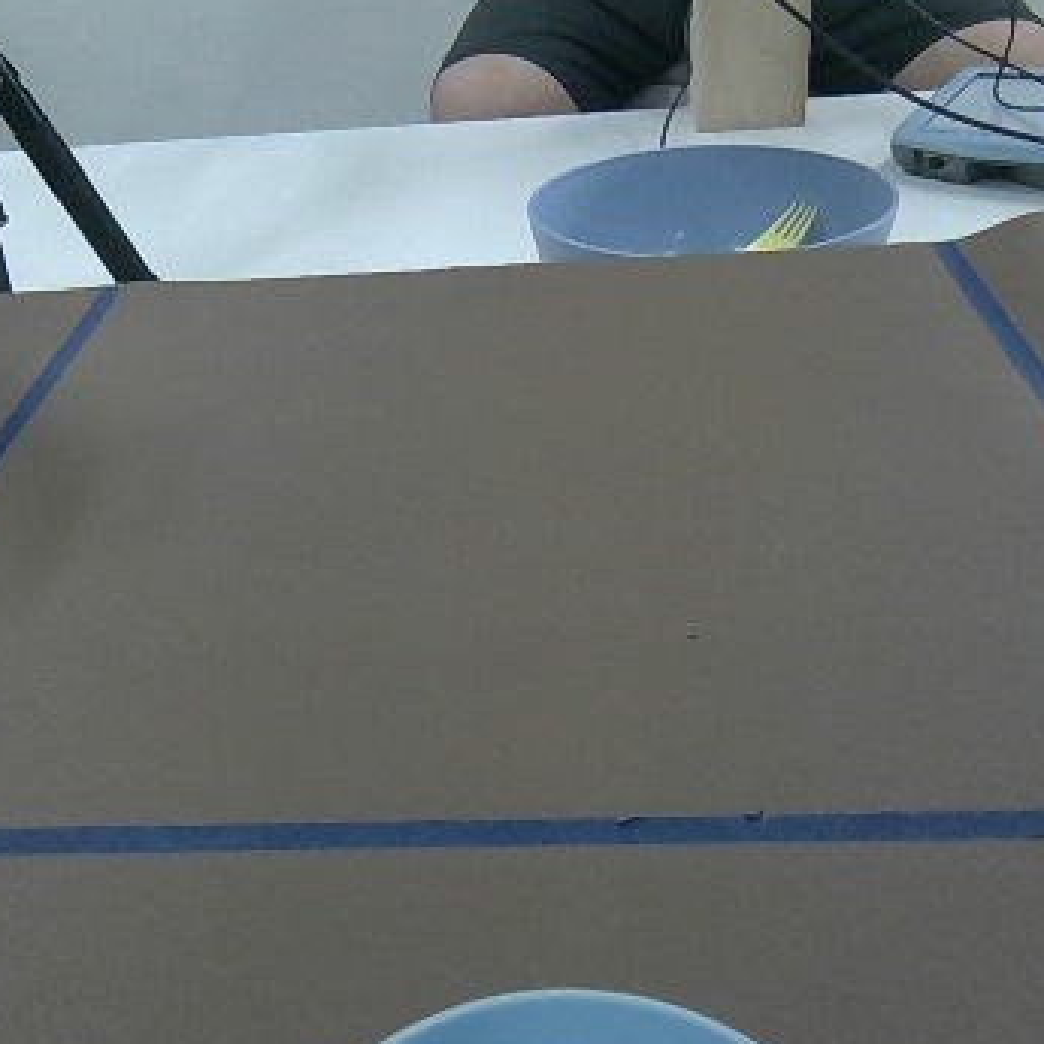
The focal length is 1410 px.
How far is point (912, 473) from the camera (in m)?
0.480
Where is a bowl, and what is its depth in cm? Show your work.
Pixel: (697, 198)
Edge pixels: (527, 210), (893, 188)
Span in the image = √((893 − 527)² + (210 − 188)²) = 367 px
Actual span ≈ 19.8 cm
Distance from the camera = focal length × actual span / span in the image = 1410 × 19.8 / 367 = 76.1 cm
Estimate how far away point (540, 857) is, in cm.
33.8
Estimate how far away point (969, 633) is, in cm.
40.0
